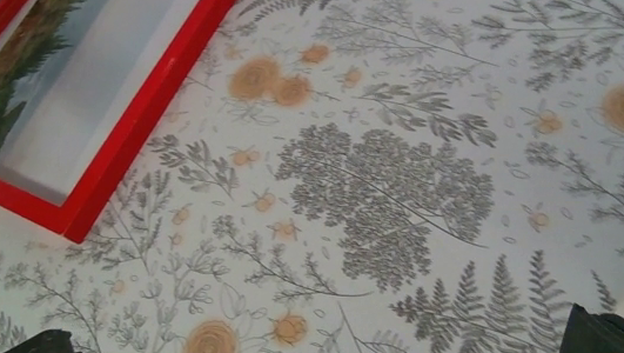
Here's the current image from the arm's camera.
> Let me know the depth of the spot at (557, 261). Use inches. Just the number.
10.9
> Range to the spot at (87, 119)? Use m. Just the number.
0.475
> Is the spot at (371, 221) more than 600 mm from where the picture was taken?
no
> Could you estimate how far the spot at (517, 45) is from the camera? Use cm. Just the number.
35.3
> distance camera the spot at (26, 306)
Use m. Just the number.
0.390
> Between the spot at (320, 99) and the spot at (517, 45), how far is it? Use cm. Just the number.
14.7
